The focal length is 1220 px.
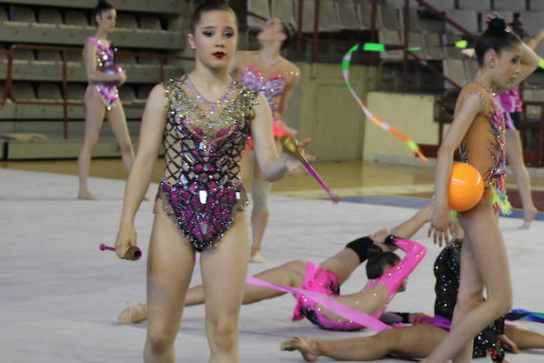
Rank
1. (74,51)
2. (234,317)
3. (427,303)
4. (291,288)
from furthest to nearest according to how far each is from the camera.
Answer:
(74,51) > (427,303) > (291,288) > (234,317)

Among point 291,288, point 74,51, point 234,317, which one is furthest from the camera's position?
point 74,51

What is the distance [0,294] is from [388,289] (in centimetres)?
225

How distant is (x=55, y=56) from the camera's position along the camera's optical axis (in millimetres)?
17949

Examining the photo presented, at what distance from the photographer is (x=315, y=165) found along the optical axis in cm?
1710

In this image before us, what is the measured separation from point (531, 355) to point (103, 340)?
6.40 ft

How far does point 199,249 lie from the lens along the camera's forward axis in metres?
3.84

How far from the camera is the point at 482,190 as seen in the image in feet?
14.6

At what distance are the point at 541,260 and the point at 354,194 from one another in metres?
4.73

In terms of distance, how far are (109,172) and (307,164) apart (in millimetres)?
11231

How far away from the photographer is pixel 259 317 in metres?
6.24

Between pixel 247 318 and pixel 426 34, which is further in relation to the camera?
pixel 426 34

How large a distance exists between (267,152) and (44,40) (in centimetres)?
1405

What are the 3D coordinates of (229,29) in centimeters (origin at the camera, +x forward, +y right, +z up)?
(392, -13, 49)

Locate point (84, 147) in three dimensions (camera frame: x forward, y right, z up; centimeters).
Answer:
(1132, -173, 31)

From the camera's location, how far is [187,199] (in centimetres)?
384

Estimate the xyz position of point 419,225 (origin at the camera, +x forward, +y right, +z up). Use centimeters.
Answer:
(593, 72, -21)

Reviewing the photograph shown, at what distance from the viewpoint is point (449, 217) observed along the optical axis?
4.42 metres

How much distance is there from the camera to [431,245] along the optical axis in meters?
9.14

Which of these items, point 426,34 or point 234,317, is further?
point 426,34

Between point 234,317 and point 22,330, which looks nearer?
point 234,317

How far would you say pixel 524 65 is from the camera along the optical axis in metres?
5.70

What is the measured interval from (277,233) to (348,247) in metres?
3.60
